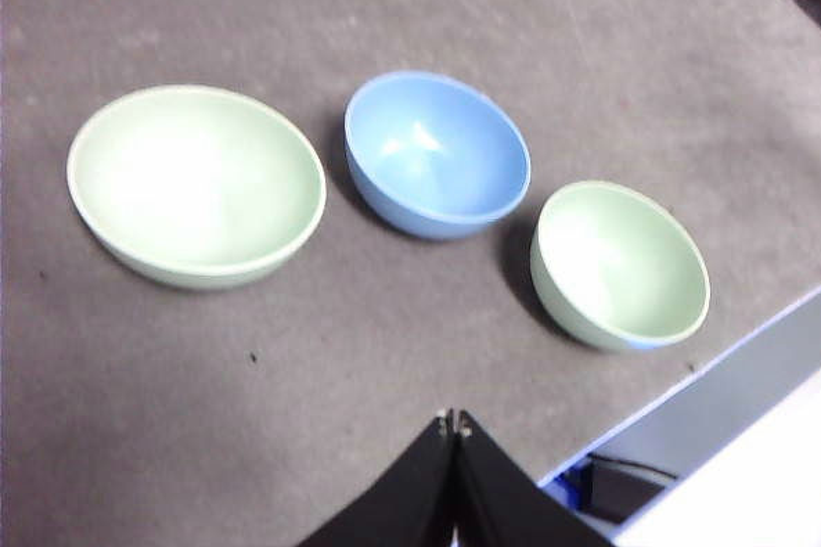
1. Is the white stand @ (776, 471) found on the right side of the jaws from the camera's view?
yes
2. how should the end effector move to reach the blue bowl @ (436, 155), relative to itself
Shift 0.013 metres to the left, 0.008 metres up and 0.396 metres forward.
3. Does pointing the jaws straight at the white stand require an upward or a downward shift in the gripper camera image?
In the picture, down.
